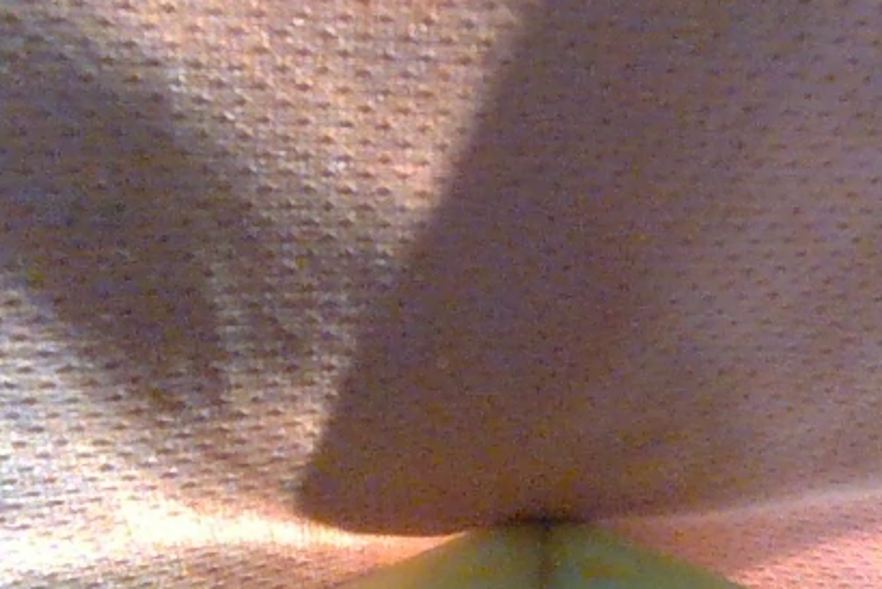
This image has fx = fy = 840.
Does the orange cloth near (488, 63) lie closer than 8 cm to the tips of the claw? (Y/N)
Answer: Y
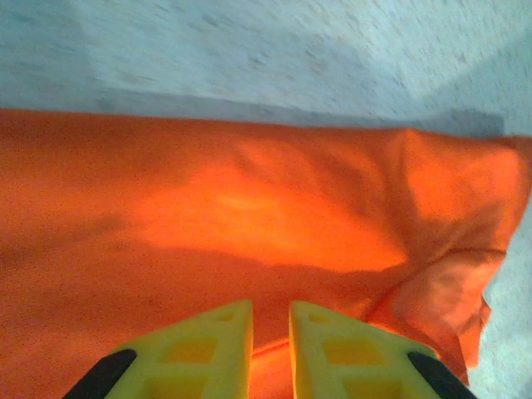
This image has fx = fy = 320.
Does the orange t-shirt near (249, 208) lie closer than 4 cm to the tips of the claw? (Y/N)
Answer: N
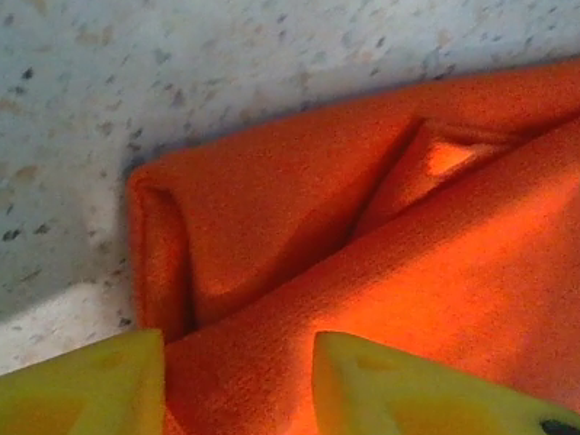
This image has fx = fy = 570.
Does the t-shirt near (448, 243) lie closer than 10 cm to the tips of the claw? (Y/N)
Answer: Y
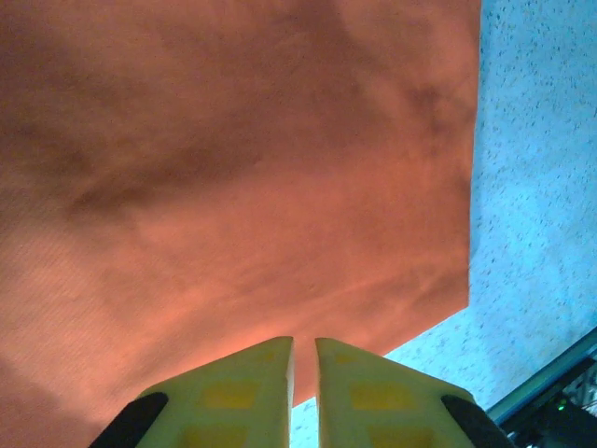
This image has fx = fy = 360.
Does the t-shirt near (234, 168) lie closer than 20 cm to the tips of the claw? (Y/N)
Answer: Y
